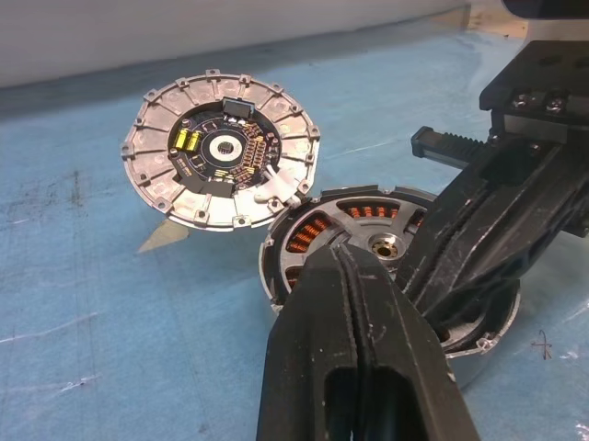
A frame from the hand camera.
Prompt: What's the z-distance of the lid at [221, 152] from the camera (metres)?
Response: Around 0.177 metres.

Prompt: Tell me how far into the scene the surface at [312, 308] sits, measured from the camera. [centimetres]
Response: Looks like 7.1 centimetres.

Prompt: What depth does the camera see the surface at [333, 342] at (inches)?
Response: Somewhere near 2.4 inches.

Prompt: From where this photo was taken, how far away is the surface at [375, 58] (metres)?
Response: 0.465 metres, roughly.

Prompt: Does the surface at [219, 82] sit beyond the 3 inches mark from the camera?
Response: yes

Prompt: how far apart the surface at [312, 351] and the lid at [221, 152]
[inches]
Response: 5.3 inches or so.

